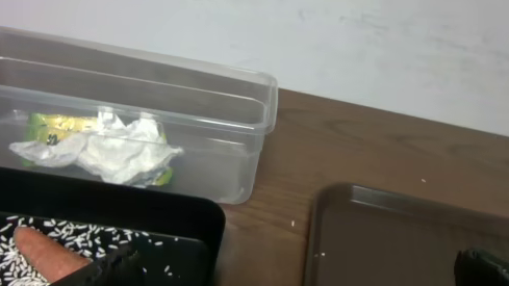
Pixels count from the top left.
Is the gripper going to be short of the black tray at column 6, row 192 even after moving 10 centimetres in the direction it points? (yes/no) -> Yes
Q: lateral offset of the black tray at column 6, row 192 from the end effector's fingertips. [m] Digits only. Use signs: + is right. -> -0.238
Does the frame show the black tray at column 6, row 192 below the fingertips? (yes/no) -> No
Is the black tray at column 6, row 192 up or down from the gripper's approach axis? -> down
